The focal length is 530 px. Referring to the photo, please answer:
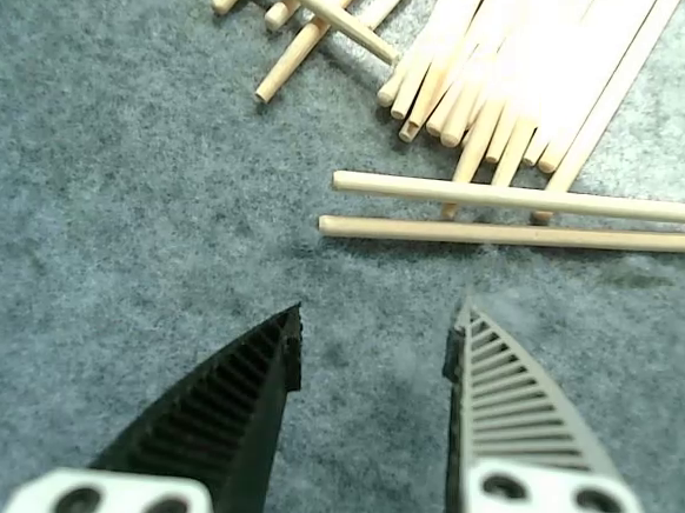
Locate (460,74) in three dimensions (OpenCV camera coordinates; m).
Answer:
(0.042, -0.064, 0.189)

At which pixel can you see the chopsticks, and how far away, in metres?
(510, 74), 0.187 metres

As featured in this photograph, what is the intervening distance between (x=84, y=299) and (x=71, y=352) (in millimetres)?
19

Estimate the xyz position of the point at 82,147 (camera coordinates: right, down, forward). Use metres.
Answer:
(-0.103, -0.043, 0.210)

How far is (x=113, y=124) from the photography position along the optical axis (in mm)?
210

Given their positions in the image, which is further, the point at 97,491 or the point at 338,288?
the point at 338,288

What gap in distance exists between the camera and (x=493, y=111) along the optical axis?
0.599 ft

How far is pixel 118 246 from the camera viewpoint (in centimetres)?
19.9

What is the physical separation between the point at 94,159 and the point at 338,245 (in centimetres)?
10.3

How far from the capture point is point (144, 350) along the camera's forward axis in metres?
0.188

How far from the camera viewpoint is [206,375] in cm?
10.7

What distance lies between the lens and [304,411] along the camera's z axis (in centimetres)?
18.0

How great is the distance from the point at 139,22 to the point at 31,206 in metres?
0.086

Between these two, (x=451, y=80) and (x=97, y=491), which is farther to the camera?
(x=451, y=80)

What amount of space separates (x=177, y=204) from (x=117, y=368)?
0.207ft

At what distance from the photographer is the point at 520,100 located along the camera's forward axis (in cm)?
18.3

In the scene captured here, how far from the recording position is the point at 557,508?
7.7 cm

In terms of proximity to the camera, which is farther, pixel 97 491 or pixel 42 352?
pixel 42 352
